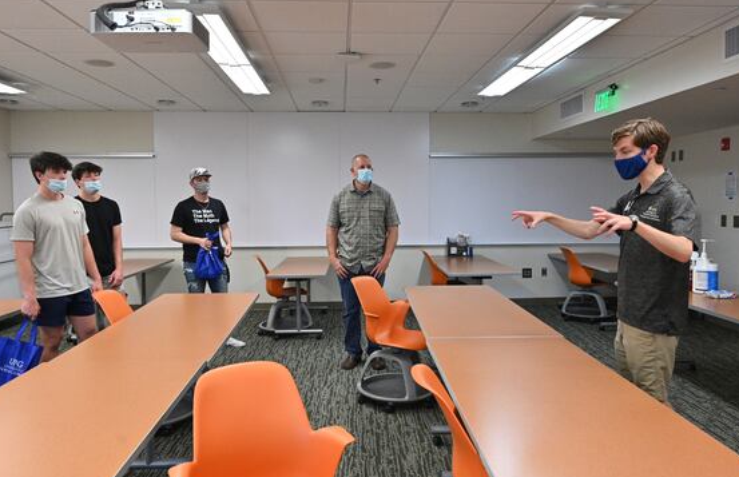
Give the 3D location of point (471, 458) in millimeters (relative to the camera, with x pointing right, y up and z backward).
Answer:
(314, -683, -1541)

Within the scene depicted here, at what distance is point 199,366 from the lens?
207 centimetres

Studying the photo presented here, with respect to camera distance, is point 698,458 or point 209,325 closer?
point 698,458

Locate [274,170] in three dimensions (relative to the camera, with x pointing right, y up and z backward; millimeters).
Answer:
(-1269, 911, -6674)

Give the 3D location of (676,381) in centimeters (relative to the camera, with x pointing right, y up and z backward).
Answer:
(248, -116, -403)

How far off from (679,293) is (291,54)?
3.24 m

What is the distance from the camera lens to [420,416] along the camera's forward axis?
3.33m

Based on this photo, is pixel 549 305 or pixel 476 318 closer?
pixel 476 318

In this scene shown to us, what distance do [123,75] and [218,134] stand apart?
1.99m

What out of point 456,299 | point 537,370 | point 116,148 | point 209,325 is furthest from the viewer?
point 116,148

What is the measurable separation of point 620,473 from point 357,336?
3139mm

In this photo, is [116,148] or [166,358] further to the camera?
[116,148]

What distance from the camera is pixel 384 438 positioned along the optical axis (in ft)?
9.99

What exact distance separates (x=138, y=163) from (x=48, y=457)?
5.87 metres

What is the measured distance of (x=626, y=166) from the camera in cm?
203

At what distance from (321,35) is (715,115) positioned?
392 cm

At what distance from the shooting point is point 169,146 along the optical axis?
21.5ft

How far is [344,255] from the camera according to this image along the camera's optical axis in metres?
4.13

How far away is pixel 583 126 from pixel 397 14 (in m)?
3.26

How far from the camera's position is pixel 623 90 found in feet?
14.8

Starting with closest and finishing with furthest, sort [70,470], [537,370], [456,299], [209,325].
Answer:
[70,470] < [537,370] < [209,325] < [456,299]

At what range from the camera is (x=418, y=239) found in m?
6.83

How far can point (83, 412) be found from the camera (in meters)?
1.61
